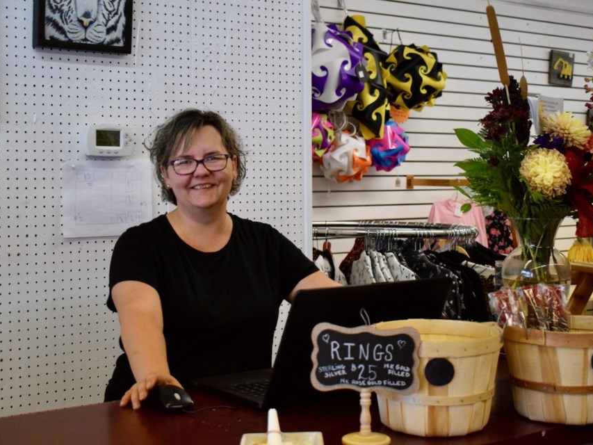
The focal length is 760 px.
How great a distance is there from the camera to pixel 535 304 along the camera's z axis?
5.37 ft

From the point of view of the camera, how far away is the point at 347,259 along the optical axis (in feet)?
11.4

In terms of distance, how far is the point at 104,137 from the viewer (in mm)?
2632

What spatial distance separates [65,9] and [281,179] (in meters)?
1.08

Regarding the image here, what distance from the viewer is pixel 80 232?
2.57 m

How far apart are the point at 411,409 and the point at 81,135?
5.43ft

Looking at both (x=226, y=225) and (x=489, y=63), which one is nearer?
(x=226, y=225)

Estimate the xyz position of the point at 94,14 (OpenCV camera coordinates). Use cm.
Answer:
(-70, -72, 262)

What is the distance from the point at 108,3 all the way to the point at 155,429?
169 cm

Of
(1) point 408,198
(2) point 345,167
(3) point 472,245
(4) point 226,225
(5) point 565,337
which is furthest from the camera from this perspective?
(1) point 408,198

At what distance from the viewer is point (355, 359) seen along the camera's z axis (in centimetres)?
136

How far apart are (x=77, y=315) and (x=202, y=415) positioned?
113 centimetres

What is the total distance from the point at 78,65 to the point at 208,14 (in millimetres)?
574

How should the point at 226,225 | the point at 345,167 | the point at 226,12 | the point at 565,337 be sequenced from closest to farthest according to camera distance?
the point at 565,337
the point at 226,225
the point at 226,12
the point at 345,167

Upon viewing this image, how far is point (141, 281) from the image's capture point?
2.06m

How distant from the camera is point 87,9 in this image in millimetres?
2603

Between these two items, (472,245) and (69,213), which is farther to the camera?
(472,245)

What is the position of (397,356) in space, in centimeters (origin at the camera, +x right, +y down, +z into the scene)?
(18, 24, 135)

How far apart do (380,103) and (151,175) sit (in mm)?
2076

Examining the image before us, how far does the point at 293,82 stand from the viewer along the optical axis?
3.14 m

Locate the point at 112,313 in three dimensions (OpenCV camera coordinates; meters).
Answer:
(-0.64, 0.31, 2.63)

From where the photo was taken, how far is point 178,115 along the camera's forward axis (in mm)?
2270

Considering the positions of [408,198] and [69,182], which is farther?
[408,198]
